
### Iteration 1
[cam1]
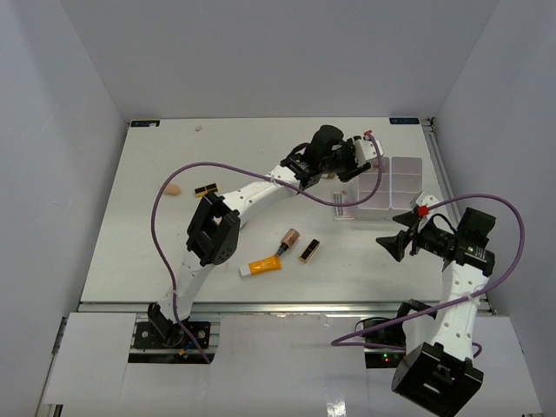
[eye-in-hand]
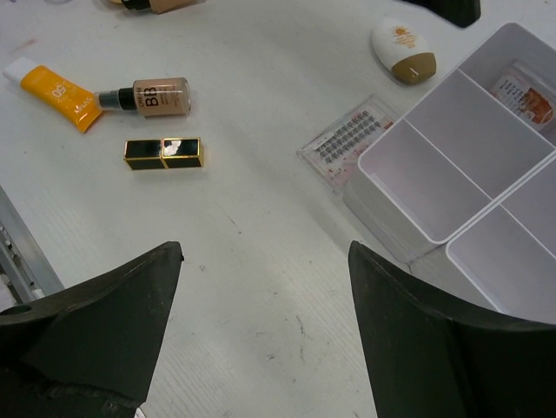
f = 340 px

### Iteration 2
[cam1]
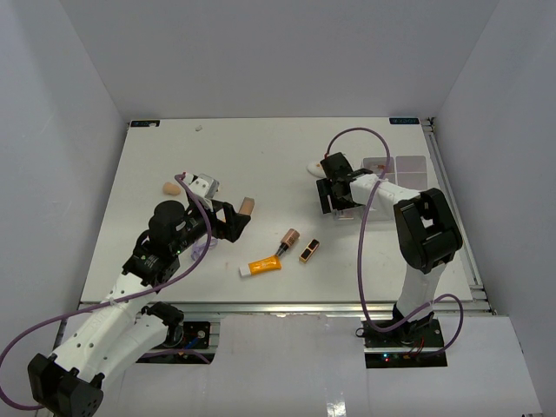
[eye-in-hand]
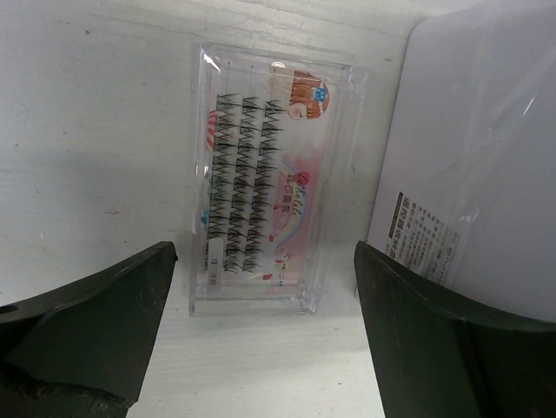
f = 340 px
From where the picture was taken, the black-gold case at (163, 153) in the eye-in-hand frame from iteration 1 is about 13.1 inches away.
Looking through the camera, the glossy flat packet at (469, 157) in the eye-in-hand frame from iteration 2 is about 4.4 inches away.
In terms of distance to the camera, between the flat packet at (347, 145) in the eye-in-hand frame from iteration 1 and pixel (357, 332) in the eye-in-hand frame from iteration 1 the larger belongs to the flat packet at (347, 145) in the eye-in-hand frame from iteration 1.
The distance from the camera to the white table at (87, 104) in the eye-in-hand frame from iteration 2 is 4.9 inches.
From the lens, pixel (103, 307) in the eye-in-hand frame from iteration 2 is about 3.6 inches away.
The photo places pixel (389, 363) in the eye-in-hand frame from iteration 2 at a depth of 4.2 inches.
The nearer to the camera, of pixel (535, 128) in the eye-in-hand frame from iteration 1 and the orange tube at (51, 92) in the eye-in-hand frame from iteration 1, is pixel (535, 128) in the eye-in-hand frame from iteration 1.
